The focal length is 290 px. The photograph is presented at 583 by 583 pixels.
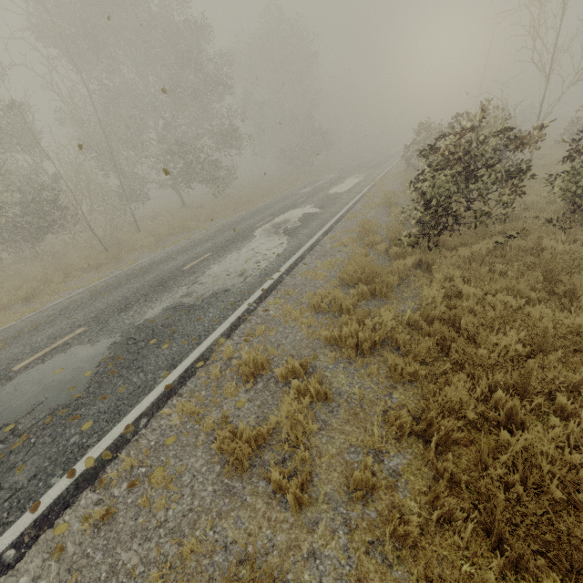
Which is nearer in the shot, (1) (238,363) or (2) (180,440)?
(2) (180,440)

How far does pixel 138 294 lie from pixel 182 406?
5232mm

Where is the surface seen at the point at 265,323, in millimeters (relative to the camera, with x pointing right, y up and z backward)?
(-551, -687, -6191)

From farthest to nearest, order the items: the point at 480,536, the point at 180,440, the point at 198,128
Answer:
1. the point at 198,128
2. the point at 180,440
3. the point at 480,536

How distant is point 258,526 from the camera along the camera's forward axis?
9.29ft

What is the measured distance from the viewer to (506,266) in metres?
6.39

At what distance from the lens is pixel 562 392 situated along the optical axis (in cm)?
361

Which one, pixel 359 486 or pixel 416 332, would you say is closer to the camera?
pixel 359 486

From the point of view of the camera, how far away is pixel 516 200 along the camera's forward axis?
10.4 m

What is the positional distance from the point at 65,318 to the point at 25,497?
18.6ft

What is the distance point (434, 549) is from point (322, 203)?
15.3 m

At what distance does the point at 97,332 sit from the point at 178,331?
2.11 metres

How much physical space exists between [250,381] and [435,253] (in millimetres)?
5624

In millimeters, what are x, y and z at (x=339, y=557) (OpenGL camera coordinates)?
(412, -2298, -2514)

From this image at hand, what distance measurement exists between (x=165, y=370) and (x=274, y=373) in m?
1.96

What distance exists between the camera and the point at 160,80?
20641mm

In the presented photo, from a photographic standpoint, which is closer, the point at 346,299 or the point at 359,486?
the point at 359,486

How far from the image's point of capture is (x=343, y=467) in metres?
3.19

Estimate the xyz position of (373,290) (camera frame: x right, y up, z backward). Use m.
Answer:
(1.76, 0.03, -6.30)

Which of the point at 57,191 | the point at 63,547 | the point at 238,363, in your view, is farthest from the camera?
the point at 57,191

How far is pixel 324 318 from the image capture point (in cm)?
596

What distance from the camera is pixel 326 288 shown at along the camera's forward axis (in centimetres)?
717

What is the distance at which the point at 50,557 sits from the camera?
2.91 m
